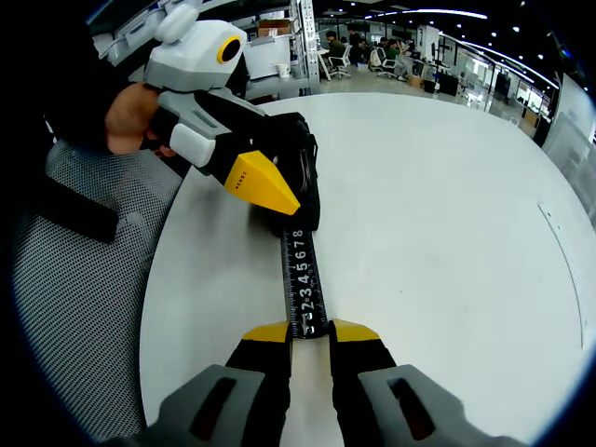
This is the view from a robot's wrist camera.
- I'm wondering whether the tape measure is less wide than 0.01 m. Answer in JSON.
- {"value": false}
